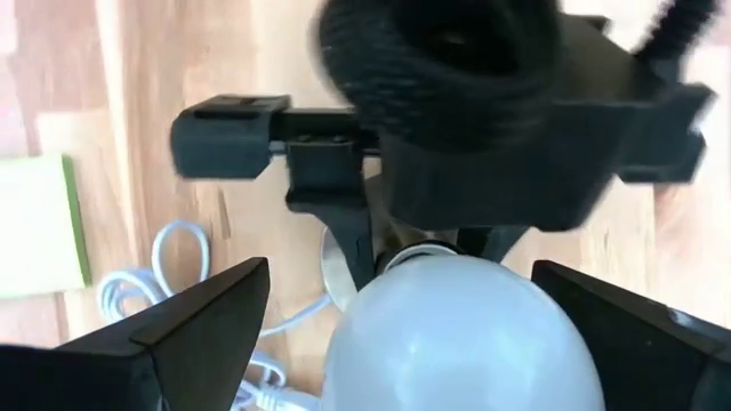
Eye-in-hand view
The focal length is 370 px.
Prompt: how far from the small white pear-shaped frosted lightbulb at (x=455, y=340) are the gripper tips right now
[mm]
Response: 43 mm.

